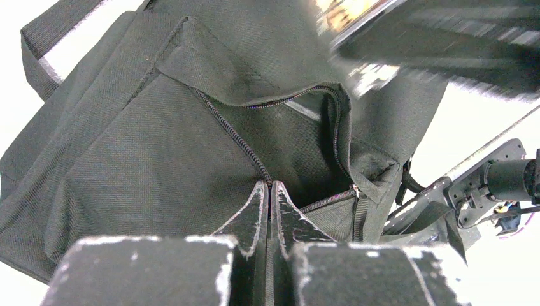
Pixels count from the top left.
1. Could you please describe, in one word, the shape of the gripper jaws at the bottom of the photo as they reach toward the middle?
Tapered
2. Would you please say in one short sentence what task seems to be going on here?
The robot seems to be working on a zipper of a black fabric bag.
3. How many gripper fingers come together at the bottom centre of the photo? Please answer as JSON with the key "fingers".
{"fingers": 2}
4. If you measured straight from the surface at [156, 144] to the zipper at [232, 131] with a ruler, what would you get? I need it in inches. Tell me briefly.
Close to 2.2 in.
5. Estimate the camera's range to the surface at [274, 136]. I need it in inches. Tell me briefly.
About 9.1 in.
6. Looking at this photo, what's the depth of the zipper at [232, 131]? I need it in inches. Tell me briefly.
About 8.3 in from the camera.
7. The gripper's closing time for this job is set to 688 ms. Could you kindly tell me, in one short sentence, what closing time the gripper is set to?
The gripper's closing time is set to 688 ms.
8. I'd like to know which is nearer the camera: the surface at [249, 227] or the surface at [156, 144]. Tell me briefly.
Going with the surface at [249, 227].
